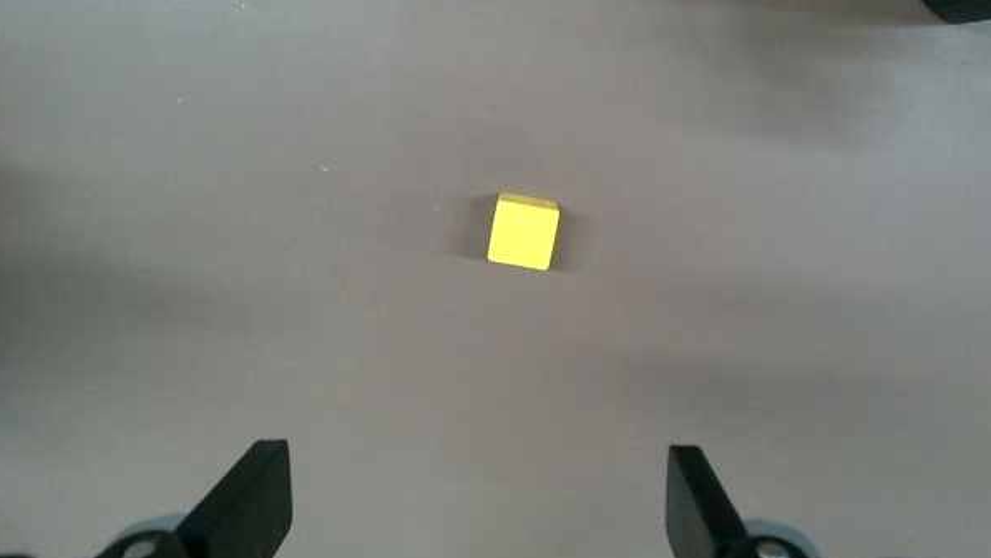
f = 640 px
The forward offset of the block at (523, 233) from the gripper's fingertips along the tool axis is 342 mm.
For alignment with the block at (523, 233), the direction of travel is right.
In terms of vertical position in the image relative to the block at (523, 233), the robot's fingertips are further down.
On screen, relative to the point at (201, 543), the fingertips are higher.
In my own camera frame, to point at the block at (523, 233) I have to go up.
